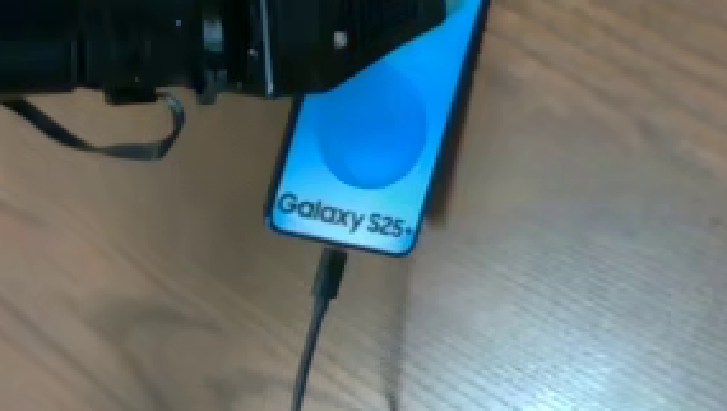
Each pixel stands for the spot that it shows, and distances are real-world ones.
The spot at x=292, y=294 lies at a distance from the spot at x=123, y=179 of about 13.5 centimetres.
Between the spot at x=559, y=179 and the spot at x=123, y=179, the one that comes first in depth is the spot at x=559, y=179.
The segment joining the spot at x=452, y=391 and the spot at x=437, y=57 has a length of 16.4 centimetres.
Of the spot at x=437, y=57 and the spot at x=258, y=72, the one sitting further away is the spot at x=437, y=57.
